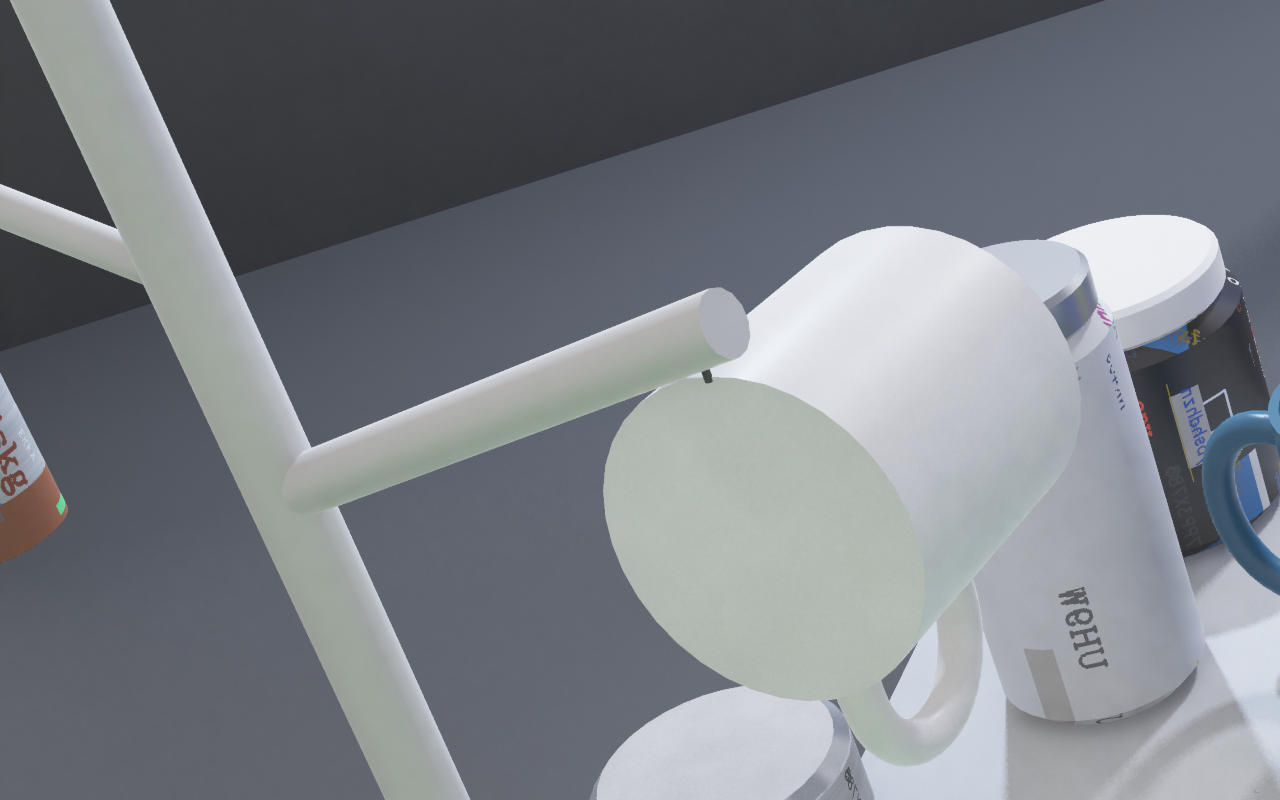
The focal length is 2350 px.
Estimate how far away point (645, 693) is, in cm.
84.6
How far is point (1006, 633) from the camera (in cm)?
72.6
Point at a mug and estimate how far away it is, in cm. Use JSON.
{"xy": [850, 479], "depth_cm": 43.5}
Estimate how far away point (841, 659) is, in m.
0.455
